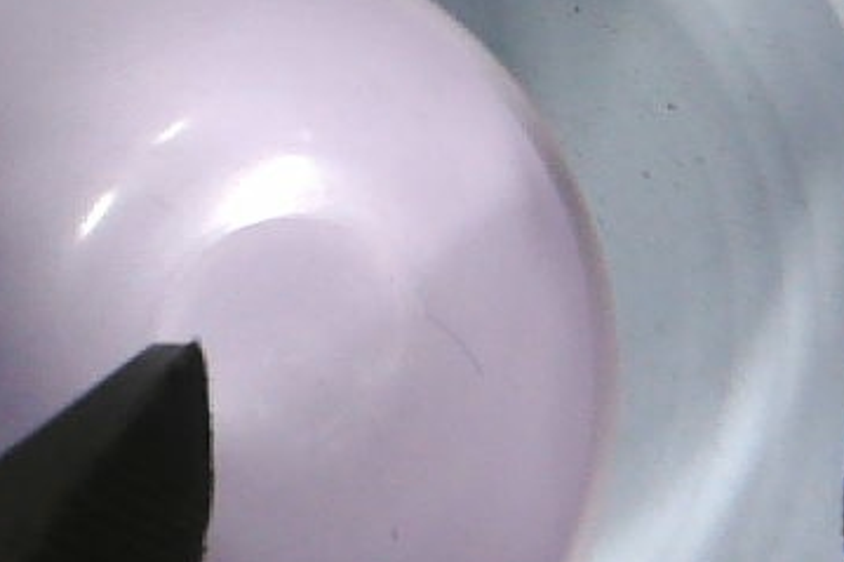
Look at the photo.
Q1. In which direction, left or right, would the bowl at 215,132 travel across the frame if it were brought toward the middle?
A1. right

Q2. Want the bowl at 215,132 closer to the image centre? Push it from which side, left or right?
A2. left

